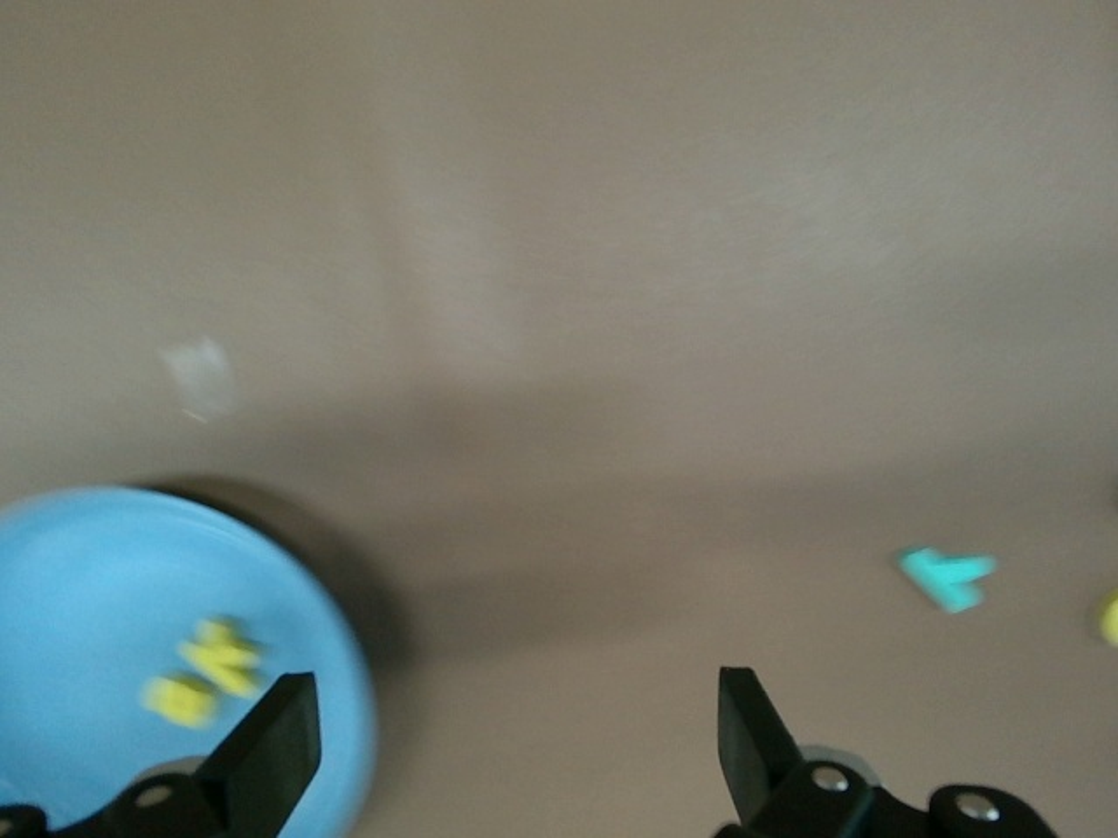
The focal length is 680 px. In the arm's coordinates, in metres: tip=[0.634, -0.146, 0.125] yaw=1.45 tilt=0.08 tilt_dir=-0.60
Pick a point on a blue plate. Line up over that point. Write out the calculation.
Blue plate: pixel (114, 575)
Where the gripper would land: (552, 520)
Gap right in the picture ≈ -0.196 m
Gap up in the picture ≈ -0.023 m
Picture right, in the arm's axes = (cos(yaw), sin(yaw)) = (cos(1.45), sin(1.45)) = (0.121, 0.993)
Picture up, in the arm's axes = (-sin(yaw), cos(yaw)) = (-0.993, 0.121)
Move = gap right · picture right + gap up · picture up = -0.196 · (0.121, 0.993) + (-0.023) · (-0.993, 0.121) = (-0.001, -0.197) m
New position = tip + move = (0.634, -0.146) + (-0.001, -0.197) = (0.633, -0.343) m
Distance to move = √((-0.001)² + (-0.197)²) = 0.197 m
Lined up already (within 0.02 m)? 0.197 ≥ 0.02, so no
